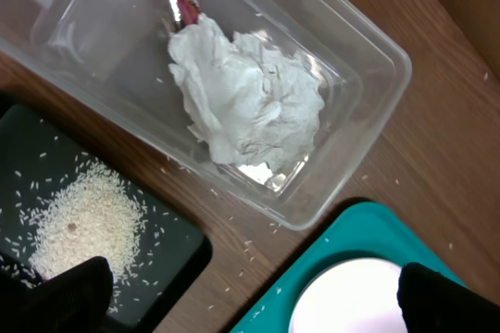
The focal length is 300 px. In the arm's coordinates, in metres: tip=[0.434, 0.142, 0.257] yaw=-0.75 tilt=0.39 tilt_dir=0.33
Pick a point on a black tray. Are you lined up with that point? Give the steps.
Black tray: at (6, 134)
Spot straight below the gripper: (217, 178)
Gap right in the image ≈ -0.214 m
Gap up in the image ≈ 0.040 m
Image right, in the arm's axes = (cos(yaw), sin(yaw)) = (cos(-0.75), sin(-0.75)) = (0.732, -0.682)
Image up, in the arm's axes = (-sin(yaw), cos(yaw)) = (0.682, 0.732)
Move = gap right × image right + gap up × image up = -0.214 × (0.732, -0.682) + 0.040 × (0.682, 0.732) = (-0.129, 0.175) m
Target = tip + move = (0.434, 0.142) + (-0.129, 0.175) = (0.305, 0.317) m
Distance to move = √((-0.129)² + 0.175²) = 0.217 m
Lined up (within 0.02 m)? 0.217 ≥ 0.02, so no
